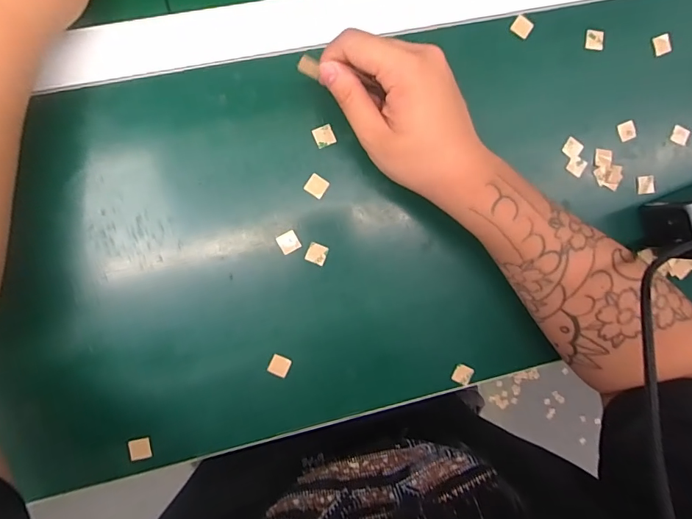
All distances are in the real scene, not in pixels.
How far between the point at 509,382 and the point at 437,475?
100.1 cm

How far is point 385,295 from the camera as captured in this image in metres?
0.36

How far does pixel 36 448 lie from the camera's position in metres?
0.35

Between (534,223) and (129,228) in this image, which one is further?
(129,228)

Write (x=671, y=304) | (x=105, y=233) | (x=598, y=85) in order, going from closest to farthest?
(x=671, y=304) → (x=105, y=233) → (x=598, y=85)

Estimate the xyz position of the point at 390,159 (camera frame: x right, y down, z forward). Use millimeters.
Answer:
(30, -66, 287)

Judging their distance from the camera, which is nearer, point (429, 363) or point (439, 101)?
point (439, 101)

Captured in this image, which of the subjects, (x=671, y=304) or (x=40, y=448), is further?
(x=40, y=448)

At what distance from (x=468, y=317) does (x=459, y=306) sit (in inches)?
0.49

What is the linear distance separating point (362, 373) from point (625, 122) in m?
0.32

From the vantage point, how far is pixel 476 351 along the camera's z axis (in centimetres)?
37.1

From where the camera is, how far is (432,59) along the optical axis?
0.874ft

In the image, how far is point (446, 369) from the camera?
1.217 ft

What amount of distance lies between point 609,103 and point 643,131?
0.04 metres

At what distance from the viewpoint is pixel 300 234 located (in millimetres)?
349

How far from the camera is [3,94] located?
0.28m

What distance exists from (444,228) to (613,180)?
159mm

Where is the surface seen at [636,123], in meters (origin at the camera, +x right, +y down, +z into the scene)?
(0.255, -0.120, 0.371)

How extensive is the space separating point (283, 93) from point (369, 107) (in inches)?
3.52

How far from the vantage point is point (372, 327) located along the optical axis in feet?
1.19

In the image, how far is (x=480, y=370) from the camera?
0.37 m

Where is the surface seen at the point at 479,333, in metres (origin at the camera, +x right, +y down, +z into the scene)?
(0.116, 0.064, 0.371)

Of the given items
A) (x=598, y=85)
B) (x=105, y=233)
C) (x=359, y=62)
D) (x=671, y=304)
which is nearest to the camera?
(x=359, y=62)
